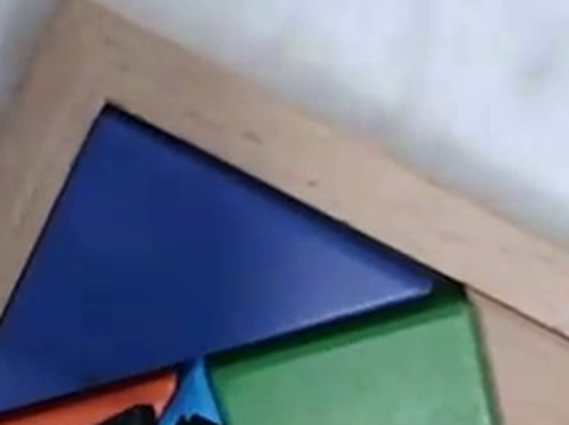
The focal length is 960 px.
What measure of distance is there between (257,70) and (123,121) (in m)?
0.02

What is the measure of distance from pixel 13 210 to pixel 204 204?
0.03 meters

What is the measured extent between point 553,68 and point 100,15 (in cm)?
6.0

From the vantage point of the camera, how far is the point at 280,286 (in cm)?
12.9

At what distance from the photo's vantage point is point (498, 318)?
0.14m

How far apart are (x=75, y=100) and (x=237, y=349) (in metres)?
0.04

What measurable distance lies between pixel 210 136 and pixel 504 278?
0.04m

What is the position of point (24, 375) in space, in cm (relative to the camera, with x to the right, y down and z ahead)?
(-3.6, 2.3, 13.0)

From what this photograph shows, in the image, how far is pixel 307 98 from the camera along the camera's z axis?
13.2cm

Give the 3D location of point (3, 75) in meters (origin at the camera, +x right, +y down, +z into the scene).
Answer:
(-0.037, -0.018, 0.126)

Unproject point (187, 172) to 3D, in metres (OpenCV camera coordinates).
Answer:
(-0.012, -0.005, 0.124)

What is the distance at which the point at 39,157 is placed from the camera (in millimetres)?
122

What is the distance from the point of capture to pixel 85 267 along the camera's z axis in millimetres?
126

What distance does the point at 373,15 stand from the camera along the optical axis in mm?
130

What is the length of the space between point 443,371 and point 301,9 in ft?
0.17

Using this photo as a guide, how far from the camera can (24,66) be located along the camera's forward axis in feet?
0.41

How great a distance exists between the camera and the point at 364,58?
0.13 m

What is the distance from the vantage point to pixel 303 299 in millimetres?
130
